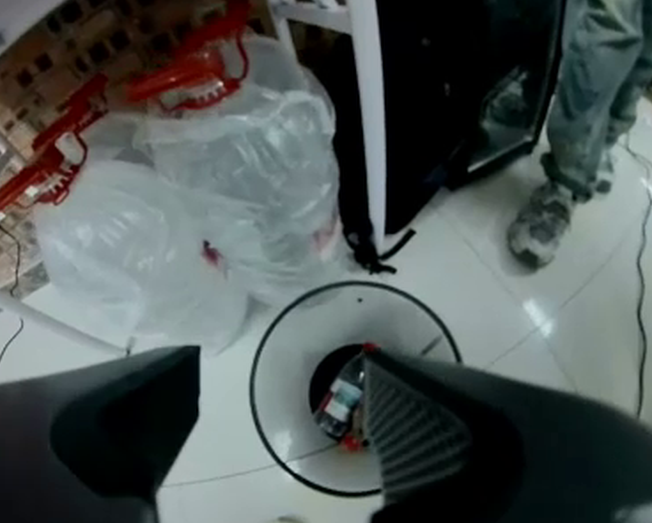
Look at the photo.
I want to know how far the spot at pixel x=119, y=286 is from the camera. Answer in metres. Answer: The depth is 0.294 m.
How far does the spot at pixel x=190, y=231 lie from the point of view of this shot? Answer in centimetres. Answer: Approximately 39.1 cm.
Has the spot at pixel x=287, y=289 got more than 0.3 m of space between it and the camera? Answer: yes
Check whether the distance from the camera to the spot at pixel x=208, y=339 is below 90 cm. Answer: yes
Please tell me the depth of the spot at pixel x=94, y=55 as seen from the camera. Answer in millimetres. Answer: Close to 380 mm.
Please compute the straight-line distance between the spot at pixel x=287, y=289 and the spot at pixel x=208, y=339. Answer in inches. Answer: I'd say 7.9 in.
